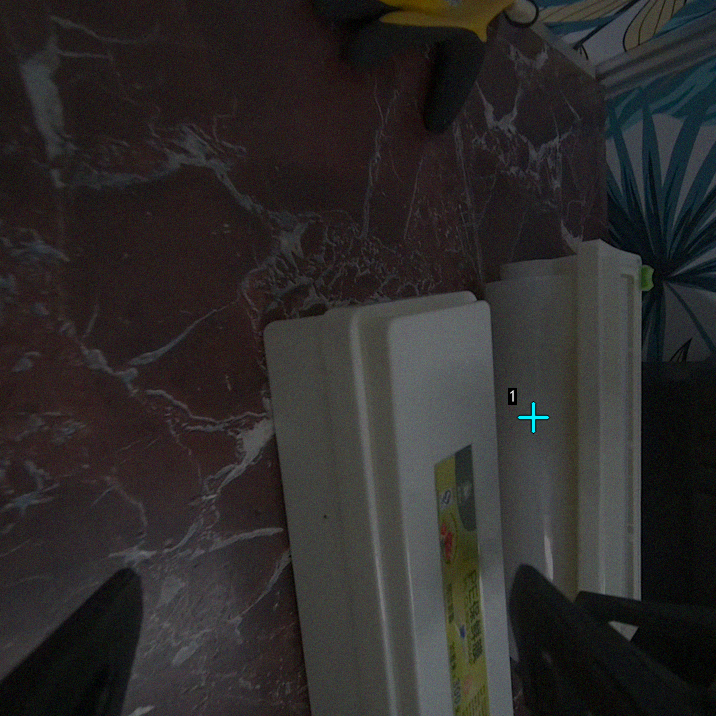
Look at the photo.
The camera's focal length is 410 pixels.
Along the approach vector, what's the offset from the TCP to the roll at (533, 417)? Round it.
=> Approximately 21 cm
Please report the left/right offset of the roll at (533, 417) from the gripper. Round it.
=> Right by 17 cm
